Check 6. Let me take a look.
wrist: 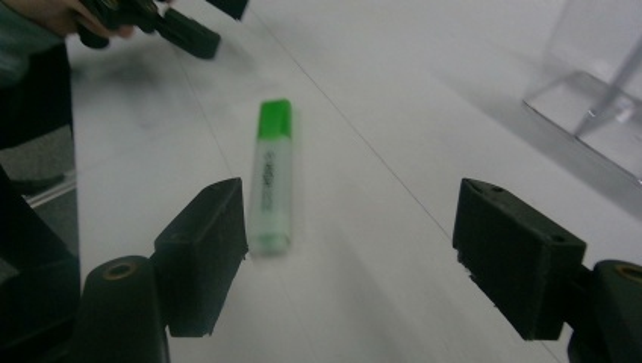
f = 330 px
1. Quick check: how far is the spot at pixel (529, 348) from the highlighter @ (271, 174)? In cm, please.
15.9 cm
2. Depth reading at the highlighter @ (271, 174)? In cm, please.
20.6 cm
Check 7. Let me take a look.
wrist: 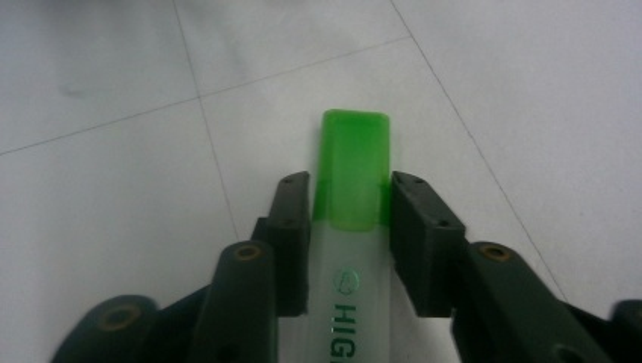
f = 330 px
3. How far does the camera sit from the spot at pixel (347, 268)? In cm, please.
8.3 cm
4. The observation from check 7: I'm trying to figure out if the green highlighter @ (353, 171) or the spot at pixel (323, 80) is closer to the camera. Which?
The green highlighter @ (353, 171)
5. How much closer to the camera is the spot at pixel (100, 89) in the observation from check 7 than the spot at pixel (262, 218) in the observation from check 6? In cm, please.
5.8 cm
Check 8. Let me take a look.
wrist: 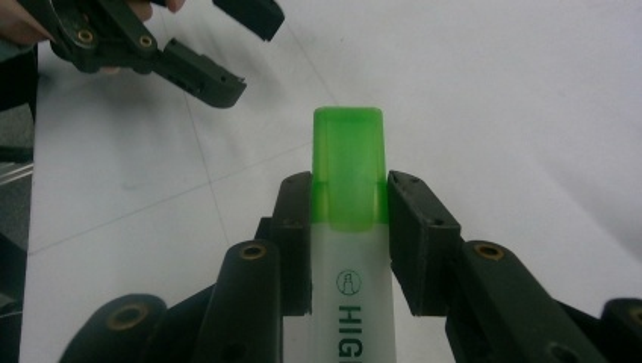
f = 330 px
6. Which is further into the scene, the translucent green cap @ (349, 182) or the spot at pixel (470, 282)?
The translucent green cap @ (349, 182)
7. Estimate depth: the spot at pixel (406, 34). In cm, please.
24.8 cm
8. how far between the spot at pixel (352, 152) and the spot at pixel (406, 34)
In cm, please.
19.8 cm
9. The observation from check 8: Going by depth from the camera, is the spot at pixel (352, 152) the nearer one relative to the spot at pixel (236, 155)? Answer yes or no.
Yes
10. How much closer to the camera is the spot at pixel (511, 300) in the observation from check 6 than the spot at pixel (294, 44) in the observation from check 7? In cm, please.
6.0 cm
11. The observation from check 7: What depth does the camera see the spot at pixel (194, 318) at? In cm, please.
6.5 cm
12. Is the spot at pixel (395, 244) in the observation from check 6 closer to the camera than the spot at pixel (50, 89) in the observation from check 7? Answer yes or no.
No
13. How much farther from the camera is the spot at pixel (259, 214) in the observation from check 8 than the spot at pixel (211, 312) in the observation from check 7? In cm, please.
13.0 cm
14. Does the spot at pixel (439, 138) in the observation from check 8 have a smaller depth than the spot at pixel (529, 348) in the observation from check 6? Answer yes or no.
No
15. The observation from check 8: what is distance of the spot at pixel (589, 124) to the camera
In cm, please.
19.2 cm
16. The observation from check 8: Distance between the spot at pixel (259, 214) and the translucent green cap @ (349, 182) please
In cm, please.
10.7 cm
